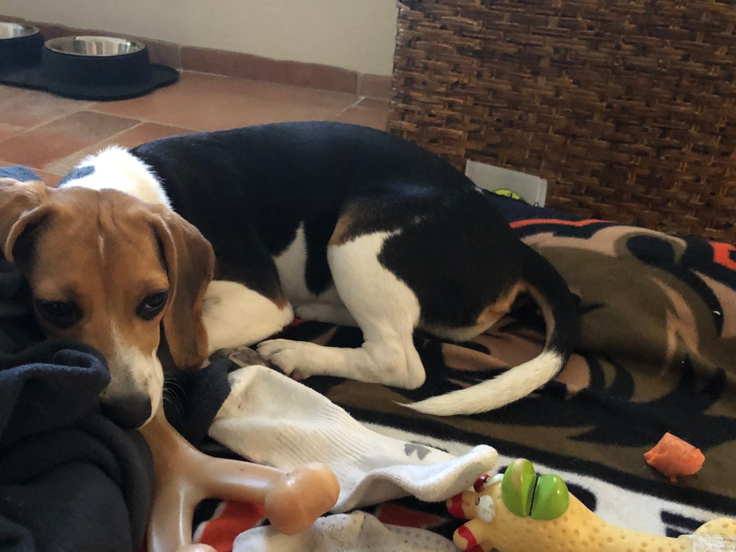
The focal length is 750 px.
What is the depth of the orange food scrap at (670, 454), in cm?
44.3
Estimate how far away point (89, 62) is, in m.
1.074
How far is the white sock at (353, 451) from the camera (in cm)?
42.4
